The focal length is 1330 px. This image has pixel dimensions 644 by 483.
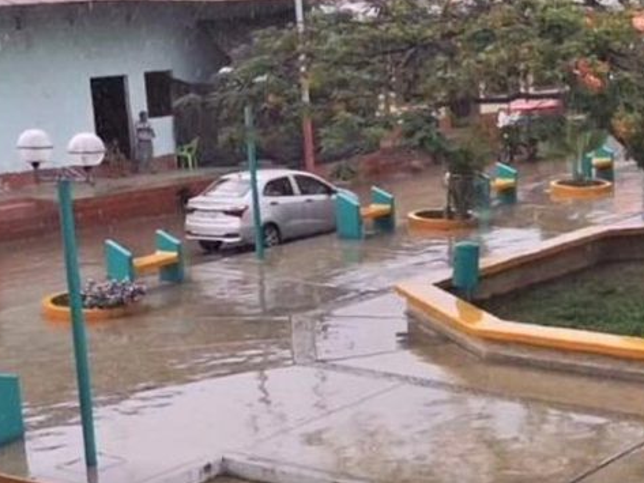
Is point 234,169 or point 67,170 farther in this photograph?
point 234,169

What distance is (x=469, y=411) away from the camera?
34.7 feet

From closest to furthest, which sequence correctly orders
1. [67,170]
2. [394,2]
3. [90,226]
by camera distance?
[67,170]
[394,2]
[90,226]

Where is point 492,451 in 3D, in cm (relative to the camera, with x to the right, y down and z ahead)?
(122, 150, 951)

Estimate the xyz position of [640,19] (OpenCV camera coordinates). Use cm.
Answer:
(298, -208, 1231)

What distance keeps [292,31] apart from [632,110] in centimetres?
399

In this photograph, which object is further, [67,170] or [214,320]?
[214,320]

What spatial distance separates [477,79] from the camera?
40.7ft

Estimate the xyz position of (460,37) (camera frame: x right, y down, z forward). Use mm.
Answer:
(1363, -2005, 12964)

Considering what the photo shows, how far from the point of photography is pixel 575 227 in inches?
817

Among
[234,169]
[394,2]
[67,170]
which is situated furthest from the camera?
[234,169]

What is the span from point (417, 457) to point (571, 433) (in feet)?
4.06

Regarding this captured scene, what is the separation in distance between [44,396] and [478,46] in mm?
5209

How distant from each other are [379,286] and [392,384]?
16.8ft

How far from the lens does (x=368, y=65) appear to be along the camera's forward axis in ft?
44.4

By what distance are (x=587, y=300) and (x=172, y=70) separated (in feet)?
56.4

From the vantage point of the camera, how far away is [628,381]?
36.7 ft

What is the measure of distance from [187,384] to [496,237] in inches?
352

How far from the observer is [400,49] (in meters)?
13.5

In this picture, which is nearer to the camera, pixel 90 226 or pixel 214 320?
pixel 214 320

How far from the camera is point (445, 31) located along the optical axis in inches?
523

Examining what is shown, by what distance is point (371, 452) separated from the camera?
9.65m

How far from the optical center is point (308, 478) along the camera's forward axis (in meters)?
9.07
